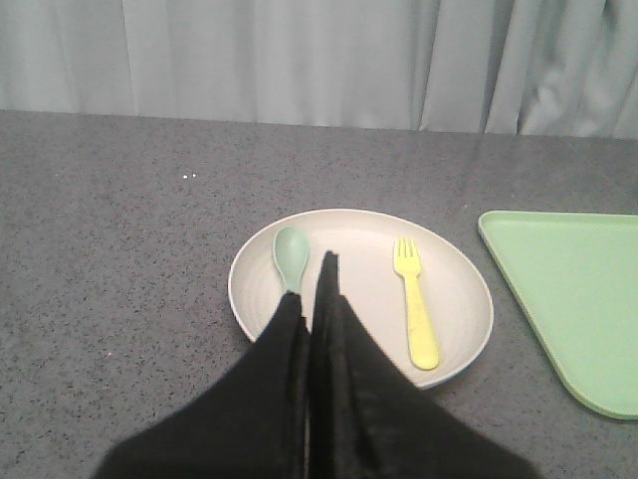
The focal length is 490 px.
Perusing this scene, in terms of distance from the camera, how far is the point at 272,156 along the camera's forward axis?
2.195ft

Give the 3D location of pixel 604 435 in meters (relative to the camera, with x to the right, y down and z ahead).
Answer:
(0.202, 0.138, 0.358)

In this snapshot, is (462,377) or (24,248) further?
(24,248)

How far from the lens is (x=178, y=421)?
67 mm

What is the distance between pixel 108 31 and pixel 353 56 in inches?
13.44

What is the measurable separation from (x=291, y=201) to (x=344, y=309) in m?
0.473

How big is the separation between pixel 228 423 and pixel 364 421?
0.019 meters

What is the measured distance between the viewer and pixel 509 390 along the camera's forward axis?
1.259 feet

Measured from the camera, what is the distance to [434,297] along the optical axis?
1.483 feet

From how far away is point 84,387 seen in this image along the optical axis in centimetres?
35.8

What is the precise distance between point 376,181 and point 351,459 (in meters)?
0.578

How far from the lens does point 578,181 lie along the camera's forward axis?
67.3 centimetres

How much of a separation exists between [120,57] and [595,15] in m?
0.679

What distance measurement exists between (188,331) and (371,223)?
0.698 feet

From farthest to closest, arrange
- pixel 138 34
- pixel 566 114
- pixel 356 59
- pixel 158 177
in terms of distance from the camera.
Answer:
pixel 566 114 → pixel 356 59 → pixel 138 34 → pixel 158 177

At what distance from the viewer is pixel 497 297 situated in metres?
0.470

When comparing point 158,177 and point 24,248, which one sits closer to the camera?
point 24,248

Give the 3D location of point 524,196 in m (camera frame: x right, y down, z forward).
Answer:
(0.262, -0.055, 0.628)

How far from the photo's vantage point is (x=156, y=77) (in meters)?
0.707

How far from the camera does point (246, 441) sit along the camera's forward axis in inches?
2.44

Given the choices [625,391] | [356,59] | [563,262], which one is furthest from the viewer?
[356,59]

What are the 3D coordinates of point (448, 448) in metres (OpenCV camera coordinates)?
(0.016, 0.026, 0.064)

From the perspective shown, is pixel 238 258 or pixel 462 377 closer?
pixel 462 377
